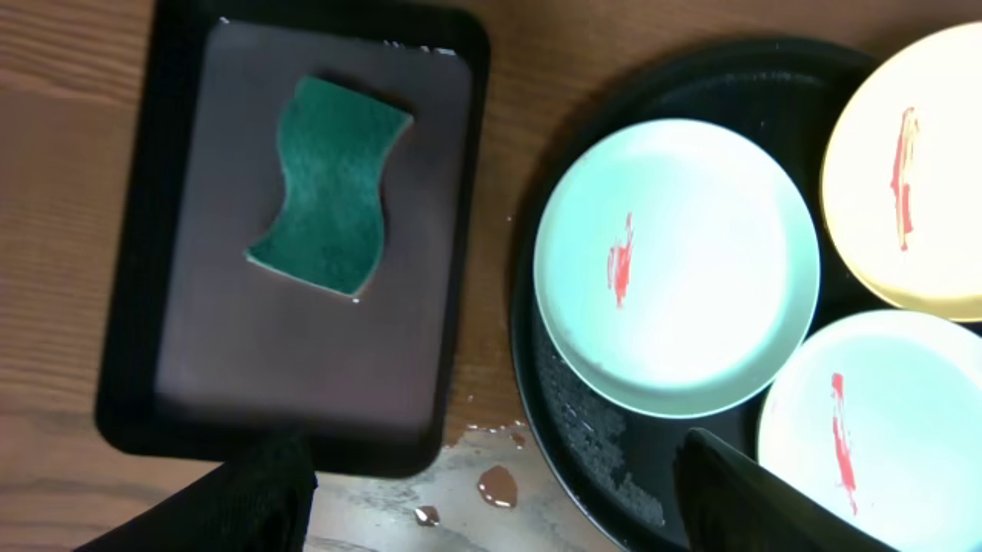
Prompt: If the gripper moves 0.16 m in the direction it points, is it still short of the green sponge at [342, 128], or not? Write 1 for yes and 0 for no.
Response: 1

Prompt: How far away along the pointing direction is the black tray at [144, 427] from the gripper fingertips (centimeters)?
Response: 14.7 cm

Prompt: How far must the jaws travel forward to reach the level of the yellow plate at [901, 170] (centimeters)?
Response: 25.5 cm

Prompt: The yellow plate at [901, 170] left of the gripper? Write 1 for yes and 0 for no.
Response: 0

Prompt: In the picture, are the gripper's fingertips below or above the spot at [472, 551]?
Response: above

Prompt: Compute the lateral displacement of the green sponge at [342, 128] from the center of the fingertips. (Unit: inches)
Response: left: 3.4 in

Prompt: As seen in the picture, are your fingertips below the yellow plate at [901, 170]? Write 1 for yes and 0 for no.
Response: 1

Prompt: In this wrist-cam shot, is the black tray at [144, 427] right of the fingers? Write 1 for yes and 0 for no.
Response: 0

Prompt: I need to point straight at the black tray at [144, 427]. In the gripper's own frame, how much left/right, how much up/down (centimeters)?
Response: left: 20.2 cm / down: 13.2 cm

